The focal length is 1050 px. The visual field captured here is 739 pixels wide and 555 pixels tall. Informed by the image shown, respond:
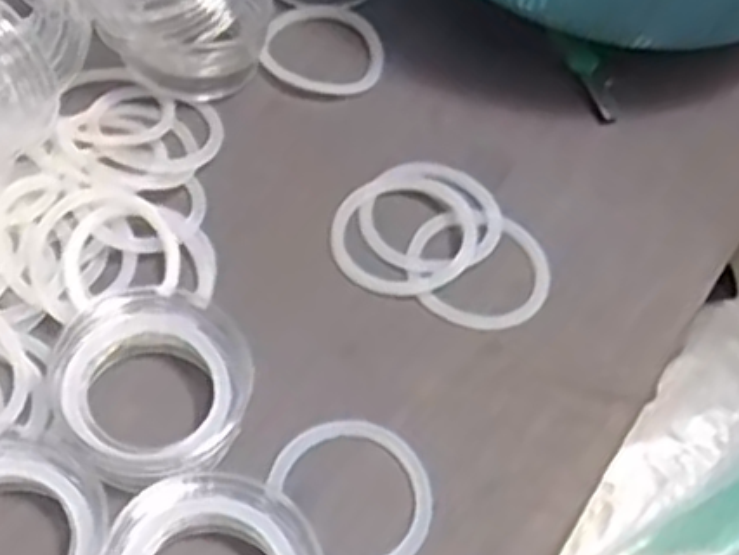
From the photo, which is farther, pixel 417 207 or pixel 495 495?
pixel 417 207

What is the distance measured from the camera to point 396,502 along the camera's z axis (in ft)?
1.216

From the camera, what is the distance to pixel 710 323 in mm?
791

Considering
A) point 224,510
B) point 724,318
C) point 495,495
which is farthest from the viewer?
point 724,318

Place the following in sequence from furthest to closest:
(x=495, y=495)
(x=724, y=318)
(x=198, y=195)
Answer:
1. (x=724, y=318)
2. (x=198, y=195)
3. (x=495, y=495)

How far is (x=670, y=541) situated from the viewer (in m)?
0.770

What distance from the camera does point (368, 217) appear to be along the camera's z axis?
0.438 meters

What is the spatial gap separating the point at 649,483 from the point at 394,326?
0.391 meters

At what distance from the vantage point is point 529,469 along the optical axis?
1.278 ft

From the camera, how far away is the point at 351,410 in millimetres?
388

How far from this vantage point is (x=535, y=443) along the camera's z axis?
1.295ft

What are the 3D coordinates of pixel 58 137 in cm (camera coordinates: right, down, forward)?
(-12.9, -5.8, 42.9)

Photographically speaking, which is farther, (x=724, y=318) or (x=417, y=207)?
(x=724, y=318)

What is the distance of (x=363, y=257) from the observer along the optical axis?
0.429 meters

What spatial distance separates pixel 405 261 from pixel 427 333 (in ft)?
0.109

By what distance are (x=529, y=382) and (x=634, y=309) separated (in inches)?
2.39

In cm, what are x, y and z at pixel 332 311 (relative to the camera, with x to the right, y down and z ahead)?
(-1.5, 1.3, 41.4)

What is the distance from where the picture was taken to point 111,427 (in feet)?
1.221

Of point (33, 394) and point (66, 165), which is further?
point (66, 165)

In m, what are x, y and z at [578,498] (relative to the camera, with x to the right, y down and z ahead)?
(0.075, 0.080, 0.388)

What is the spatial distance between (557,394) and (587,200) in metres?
0.102

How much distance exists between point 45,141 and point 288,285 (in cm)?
11.8

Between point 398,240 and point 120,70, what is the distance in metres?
0.146
